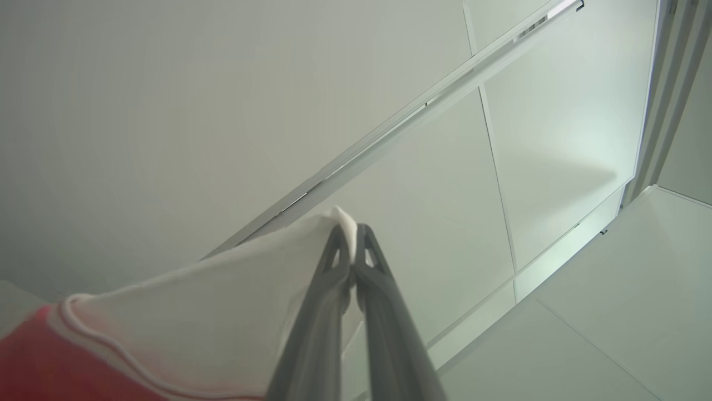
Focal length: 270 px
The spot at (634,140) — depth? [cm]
The spot at (634,140) is at a depth of 119.8 cm.

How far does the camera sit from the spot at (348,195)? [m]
The camera sees the spot at (348,195) at a depth of 0.741 m.

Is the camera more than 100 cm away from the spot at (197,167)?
No

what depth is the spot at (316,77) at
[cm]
Seen from the camera, the spot at (316,77) lies at a depth of 57.2 cm.

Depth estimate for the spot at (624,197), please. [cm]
The estimated depth of the spot at (624,197) from the camera is 141.0 cm.

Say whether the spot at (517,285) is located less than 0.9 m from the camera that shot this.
No

